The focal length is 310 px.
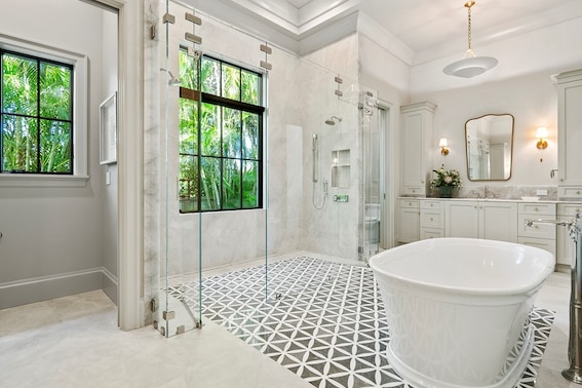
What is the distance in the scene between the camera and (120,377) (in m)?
1.68

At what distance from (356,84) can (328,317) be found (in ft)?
10.2

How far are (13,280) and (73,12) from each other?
2.47m

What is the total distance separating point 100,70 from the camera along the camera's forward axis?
3.03 meters

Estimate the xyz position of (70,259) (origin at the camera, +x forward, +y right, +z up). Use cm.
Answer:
(289, -207, -61)

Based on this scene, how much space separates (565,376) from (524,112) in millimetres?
4031

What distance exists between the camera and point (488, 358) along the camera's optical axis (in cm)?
155

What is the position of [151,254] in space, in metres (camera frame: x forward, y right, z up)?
(2.30, -1.04, -0.44)

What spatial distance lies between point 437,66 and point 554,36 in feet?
5.00

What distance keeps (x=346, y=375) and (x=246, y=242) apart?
2.39 meters

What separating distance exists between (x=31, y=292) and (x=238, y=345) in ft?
6.57

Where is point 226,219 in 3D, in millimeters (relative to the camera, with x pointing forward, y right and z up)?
(3760, -788, -302)

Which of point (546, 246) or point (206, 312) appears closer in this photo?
point (206, 312)

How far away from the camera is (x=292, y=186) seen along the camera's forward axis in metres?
3.97

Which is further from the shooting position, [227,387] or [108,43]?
[108,43]

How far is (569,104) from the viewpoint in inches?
147

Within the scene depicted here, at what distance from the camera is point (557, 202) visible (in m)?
3.83

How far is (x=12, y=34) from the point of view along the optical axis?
2.55 meters

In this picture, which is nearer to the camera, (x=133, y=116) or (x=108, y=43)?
(x=133, y=116)

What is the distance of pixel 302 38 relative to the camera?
4.88 m

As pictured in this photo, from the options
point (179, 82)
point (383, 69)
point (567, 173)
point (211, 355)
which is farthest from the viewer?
point (383, 69)

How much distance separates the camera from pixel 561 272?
3.93 m

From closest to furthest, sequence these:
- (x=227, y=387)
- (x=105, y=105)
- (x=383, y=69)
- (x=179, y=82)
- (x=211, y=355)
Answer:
(x=227, y=387) → (x=211, y=355) → (x=179, y=82) → (x=105, y=105) → (x=383, y=69)
